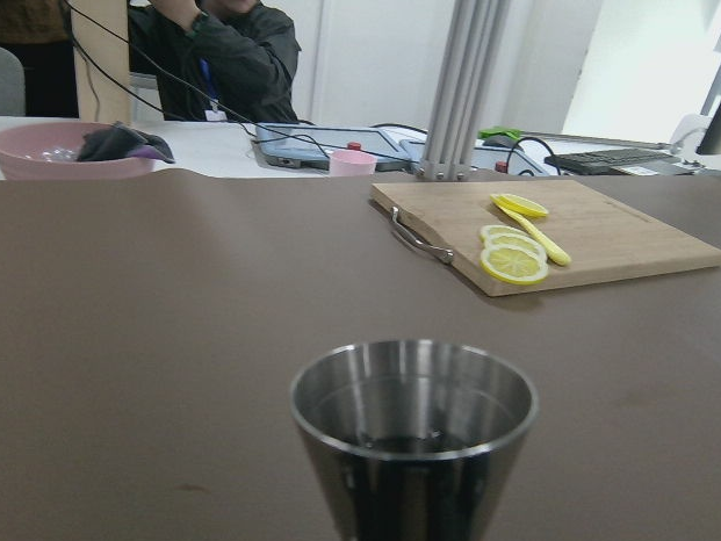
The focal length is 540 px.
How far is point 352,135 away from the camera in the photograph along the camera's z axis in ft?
3.987

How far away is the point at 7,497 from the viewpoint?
234 mm

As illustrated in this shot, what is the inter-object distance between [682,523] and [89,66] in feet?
3.774

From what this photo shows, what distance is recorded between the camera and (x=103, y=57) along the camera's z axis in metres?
1.045

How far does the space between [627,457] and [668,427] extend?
50 mm

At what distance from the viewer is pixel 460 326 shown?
0.412m

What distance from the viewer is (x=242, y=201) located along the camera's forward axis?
0.575m

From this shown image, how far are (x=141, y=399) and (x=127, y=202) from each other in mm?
290

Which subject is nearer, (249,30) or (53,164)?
(53,164)

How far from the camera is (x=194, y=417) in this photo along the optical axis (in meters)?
0.292

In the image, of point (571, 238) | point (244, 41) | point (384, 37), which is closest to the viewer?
point (571, 238)

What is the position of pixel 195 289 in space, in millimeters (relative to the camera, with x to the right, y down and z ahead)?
(-124, 14, 408)

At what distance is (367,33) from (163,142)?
2168mm

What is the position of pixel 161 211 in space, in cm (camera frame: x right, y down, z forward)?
(-19.1, -5.6, 52.0)

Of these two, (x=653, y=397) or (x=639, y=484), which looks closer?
(x=639, y=484)

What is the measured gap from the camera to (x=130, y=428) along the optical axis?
0.279 m

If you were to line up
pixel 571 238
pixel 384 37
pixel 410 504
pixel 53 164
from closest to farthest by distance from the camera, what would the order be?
pixel 410 504
pixel 571 238
pixel 53 164
pixel 384 37

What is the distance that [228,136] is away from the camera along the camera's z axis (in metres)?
1.184

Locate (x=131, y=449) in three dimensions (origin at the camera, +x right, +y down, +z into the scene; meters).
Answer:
(-0.113, 0.089, 0.267)

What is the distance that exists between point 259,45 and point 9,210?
977 mm

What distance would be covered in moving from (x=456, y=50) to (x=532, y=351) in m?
0.417

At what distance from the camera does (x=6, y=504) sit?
0.231 meters

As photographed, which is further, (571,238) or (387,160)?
(387,160)
